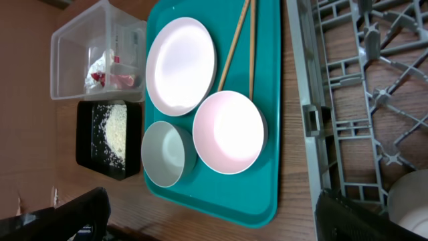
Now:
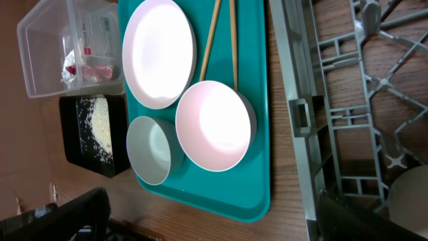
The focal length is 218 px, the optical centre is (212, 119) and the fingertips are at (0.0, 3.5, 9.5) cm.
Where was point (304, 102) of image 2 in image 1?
[315, 109]
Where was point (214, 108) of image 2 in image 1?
[229, 117]
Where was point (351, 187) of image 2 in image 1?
[354, 193]
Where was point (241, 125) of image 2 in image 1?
[254, 132]
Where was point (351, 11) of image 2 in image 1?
[356, 39]
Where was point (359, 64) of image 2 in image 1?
[362, 83]
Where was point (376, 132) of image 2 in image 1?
[377, 143]
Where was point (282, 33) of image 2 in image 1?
[299, 50]
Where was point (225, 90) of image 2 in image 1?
[242, 99]
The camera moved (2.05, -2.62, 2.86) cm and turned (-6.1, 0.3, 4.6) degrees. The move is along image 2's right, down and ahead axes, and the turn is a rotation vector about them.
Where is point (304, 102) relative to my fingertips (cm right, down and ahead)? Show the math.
Match in image 1: (315, 109)
Lens distortion: small
Corrected for the turn = (315, 109) rotated by (6.1, -0.3, -4.6) degrees = (313, 77)
Disparity in y = 77 - 102 = -25 px
Pixels from centre = 77 - 119 = -42 px
Depth = (focal length * move down - pixels from centre * move ahead) / disparity = (218 * (-2.62) - (-42) * 2.86) / (-25) = (-571.16 - (-120.12)) / (-25) = -451.04 / (-25) = 18.0 cm
Right of the camera = (x - centre x) * depth / focal length = (304 - 212) * 18.0 / 218 = 7.6 cm
Down from the camera = (y - centre y) * depth / focal length = (102 - 119) * 18.0 / 218 = -1.4 cm
Offset = (right, down, depth) - fingertips = (7.6, -1.4, 18.0) - (0.0, 3.5, 9.5) = (7.6, -4.9, 8.5) cm
Between the fingers? no
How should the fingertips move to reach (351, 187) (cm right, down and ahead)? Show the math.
Match in image 1: (354, 193)
Lens distortion: small
Corrected for the turn = (354, 193) rotated by (6.1, -0.3, -4.6) degrees = (353, 157)
Disparity in y = 157 - 187 = -30 px
Pixels from centre = 157 - 119 = 38 px
Depth = (focal length * move down - pixels from centre * move ahead) / disparity = (218 * (-2.62) - 38 * 2.86) / (-30) = (-571.16 - 108.68) / (-30) = -679.84 / (-30) = 22.7 cm
Right of the camera ≈ 14.7 cm
Down from the camera ≈ 7.1 cm
Offset = (right, down, depth) - fingertips = (14.7, 7.1, 22.7) - (0.0, 3.5, 9.5) = (14.7, 3.6, 13.2) cm
Between the fingers? no
